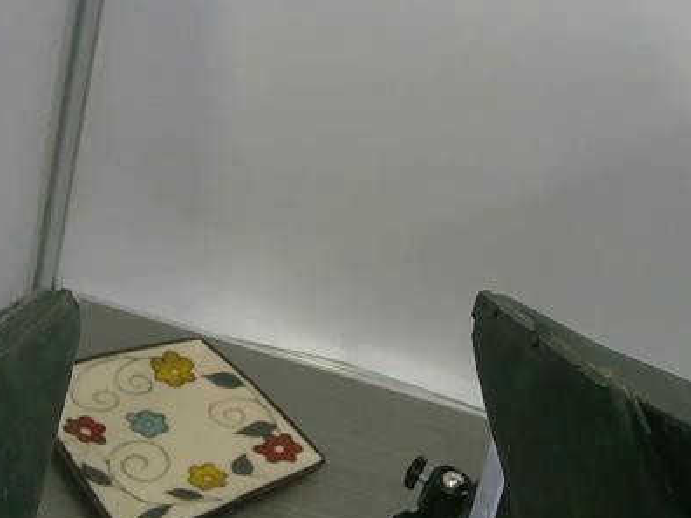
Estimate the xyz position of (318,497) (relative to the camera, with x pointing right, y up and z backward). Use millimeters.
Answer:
(-25, -211, -614)

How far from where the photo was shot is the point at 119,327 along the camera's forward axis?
75.7cm

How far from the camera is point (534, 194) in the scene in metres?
0.759

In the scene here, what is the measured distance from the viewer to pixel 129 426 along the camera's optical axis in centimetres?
60.0

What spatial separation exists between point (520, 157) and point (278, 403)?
0.365 metres

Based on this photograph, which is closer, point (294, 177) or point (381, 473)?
point (381, 473)

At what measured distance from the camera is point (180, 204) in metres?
0.772

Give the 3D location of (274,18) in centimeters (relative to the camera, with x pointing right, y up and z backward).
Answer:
(-7.3, 24.7, -68.7)

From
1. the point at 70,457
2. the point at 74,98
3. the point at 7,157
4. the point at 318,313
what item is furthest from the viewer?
the point at 318,313

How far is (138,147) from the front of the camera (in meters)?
0.746

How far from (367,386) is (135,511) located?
1.122 ft

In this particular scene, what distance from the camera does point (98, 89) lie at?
0.719 metres

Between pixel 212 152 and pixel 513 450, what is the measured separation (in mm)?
660

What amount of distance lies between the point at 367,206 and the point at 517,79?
8.11 inches

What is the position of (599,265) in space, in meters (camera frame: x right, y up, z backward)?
(0.283, -0.007, -0.792)

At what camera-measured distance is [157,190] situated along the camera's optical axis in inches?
30.16

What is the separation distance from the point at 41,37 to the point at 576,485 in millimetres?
648

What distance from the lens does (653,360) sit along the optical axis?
2.753 feet

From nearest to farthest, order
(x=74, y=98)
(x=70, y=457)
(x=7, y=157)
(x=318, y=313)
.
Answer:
(x=70, y=457) < (x=7, y=157) < (x=74, y=98) < (x=318, y=313)

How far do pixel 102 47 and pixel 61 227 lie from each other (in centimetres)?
21.6

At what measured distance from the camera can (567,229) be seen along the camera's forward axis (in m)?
0.774

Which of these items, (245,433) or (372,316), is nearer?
(245,433)

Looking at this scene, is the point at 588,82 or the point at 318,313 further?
the point at 318,313
